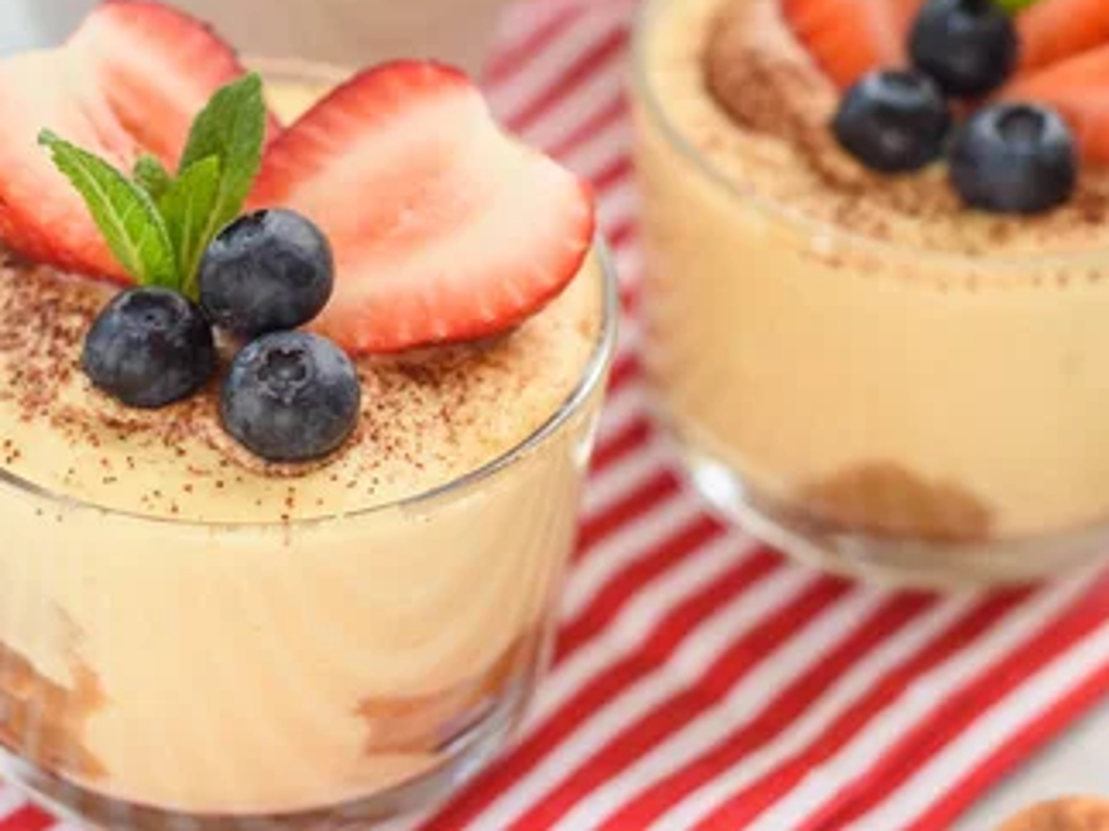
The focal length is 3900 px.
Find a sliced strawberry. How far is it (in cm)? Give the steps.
Position in the image: (427, 211)
Endpoints: (293, 125), (557, 293)
Apparent span = sqrt((557 - 293)^2 + (293 - 125)^2) = 313 px
Actual span: about 3.6 cm
Distance from the camera = focal length * actual span / apparent span = 3900 * 3.6 / 313 = 44.9 cm
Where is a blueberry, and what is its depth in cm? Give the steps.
Position in the image: (290, 396)
Endpoints: (224, 406), (355, 389)
Apparent span = sqrt((355 - 224)^2 + (406 - 389)^2) = 132 px
Actual span: about 1.4 cm
Distance from the camera = focal length * actual span / apparent span = 3900 * 1.4 / 132 = 41.4 cm
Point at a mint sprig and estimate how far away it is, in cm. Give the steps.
Position in the image: (176, 197)
Endpoints: (108, 242), (262, 118)
Apparent span = sqrt((262 - 108)^2 + (242 - 118)^2) = 198 px
Actual span: about 2.2 cm
Distance from the camera = focal length * actual span / apparent span = 3900 * 2.2 / 198 = 43.3 cm
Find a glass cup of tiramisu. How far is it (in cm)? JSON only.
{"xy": [949, 211], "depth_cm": 48.3}
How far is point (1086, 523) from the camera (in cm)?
50.8
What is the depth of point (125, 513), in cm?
41.8
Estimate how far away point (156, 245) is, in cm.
43.1
